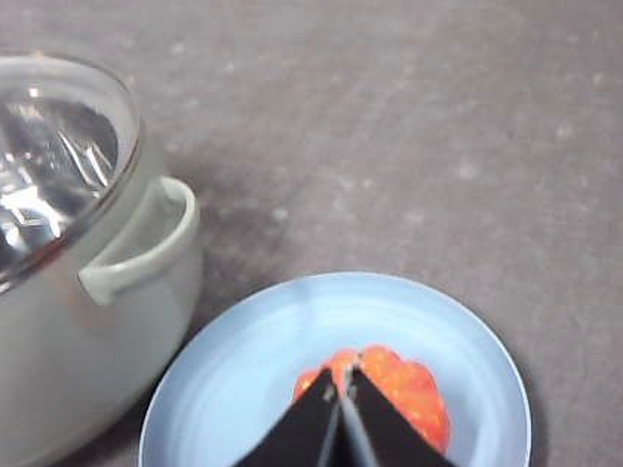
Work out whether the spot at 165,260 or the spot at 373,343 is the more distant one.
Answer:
the spot at 373,343
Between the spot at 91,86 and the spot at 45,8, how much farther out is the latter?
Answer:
approx. 44.4 cm
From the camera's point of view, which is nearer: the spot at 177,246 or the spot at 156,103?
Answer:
the spot at 177,246
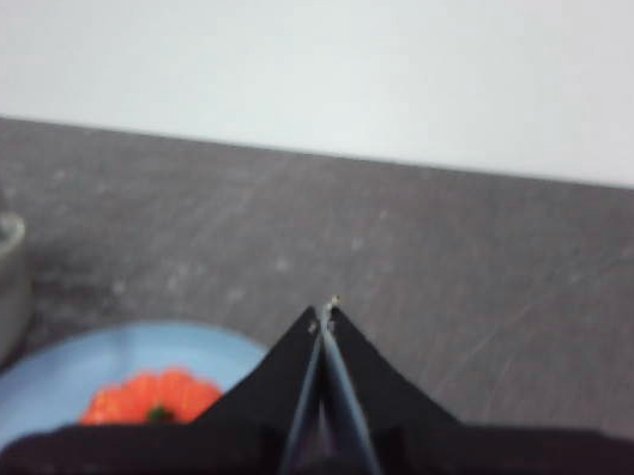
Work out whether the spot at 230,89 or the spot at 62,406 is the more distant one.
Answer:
the spot at 230,89
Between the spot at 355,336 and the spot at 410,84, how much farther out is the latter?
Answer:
approx. 62.5 cm
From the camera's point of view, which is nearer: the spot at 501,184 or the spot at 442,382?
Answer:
the spot at 442,382
